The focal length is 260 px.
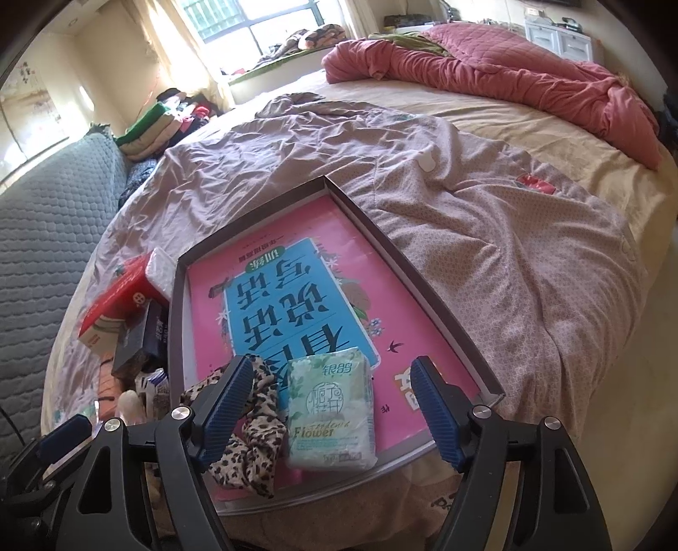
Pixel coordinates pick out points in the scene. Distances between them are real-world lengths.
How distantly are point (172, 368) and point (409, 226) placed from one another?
262 millimetres

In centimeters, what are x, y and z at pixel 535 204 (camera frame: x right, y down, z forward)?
(20.9, -8.9, 20.1)

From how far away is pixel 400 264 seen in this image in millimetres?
204

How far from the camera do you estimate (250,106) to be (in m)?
1.10

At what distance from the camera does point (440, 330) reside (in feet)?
0.59

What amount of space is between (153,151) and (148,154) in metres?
0.04

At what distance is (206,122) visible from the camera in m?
1.46

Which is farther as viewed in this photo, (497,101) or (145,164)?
(145,164)

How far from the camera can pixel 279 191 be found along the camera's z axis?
0.36 meters

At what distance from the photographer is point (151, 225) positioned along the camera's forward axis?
519 mm

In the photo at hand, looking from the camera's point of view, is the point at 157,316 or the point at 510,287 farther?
the point at 157,316

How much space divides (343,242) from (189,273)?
0.678 ft

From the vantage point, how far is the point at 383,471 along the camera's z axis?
0.391ft

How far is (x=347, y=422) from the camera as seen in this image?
137 mm

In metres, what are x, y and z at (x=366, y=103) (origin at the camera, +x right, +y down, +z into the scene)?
(0.081, -0.470, 0.533)

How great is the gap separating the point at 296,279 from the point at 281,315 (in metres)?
0.04

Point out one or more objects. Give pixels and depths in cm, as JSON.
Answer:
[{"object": "leopard-print scrunchie", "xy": [250, 428], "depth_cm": 14.4}, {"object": "shallow tray", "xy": [402, 311], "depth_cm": 20.1}, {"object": "green tissue pack", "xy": [331, 411], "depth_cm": 14.3}]

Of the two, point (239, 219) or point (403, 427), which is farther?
point (239, 219)
